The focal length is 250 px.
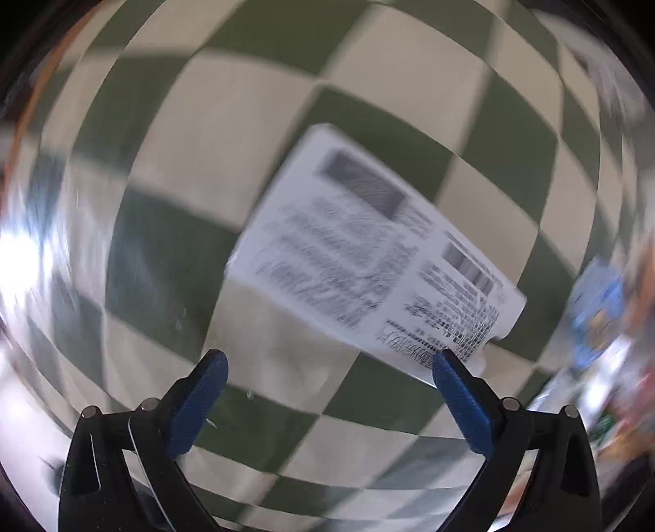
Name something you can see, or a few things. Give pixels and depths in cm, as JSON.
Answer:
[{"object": "printed white carton", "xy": [369, 262], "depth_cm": 9.9}]

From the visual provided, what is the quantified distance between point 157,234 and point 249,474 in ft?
0.52

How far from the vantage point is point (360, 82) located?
0.262 feet

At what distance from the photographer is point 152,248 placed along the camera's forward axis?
9.1 cm

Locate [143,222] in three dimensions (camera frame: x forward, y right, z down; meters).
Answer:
(0.087, -0.083, -0.025)

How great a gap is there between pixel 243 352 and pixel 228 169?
0.08m

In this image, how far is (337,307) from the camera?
0.336 feet

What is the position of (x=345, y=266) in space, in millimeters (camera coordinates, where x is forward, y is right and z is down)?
(99, 6, -5)

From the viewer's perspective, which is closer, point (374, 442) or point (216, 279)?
point (216, 279)

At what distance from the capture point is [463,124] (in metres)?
0.09

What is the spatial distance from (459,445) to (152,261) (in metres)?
0.22

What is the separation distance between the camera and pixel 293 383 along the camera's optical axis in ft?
0.37

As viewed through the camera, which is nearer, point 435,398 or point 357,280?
point 357,280

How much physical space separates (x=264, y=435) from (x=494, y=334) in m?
0.14

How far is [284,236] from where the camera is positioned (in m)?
0.09

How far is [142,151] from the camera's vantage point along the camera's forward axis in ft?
0.26

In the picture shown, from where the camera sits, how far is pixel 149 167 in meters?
0.08

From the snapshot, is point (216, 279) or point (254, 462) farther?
point (254, 462)
